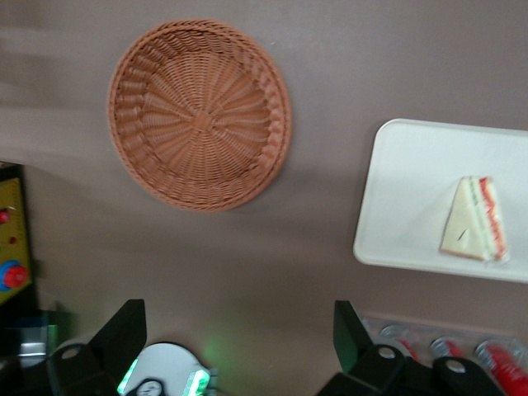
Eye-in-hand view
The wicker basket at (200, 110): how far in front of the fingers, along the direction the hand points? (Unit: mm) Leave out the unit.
400
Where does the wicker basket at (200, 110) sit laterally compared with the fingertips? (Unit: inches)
left 3.7
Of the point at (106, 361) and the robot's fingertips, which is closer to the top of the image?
the robot's fingertips
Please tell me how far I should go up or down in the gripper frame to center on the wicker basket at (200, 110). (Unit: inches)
up 5.5
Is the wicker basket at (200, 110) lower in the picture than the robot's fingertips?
no
